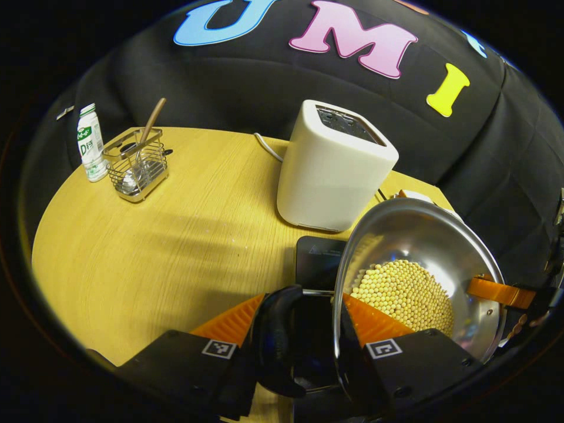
> Compute the depth of the cooktop @ (318, 261) in camera coordinates. A rough figure will do.
It's roughly 0.19 m from the lens.
> Between the toaster @ (334, 167) and the cooktop @ (318, 261), how far is it? A rough figure will do.
Straight line: 0.12 m.
> Estimate how far from the lens the toaster @ (334, 167) is. A rough figure will do.
Approximately 0.19 m.
